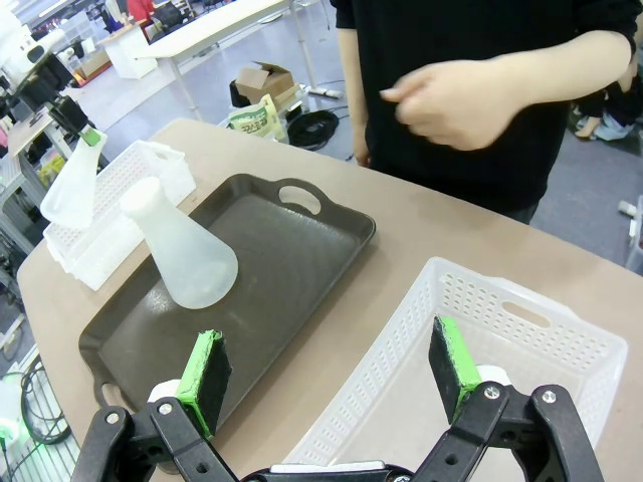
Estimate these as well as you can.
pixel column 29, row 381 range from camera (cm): 61
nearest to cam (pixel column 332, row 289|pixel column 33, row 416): pixel column 332, row 289
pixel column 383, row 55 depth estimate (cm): 46
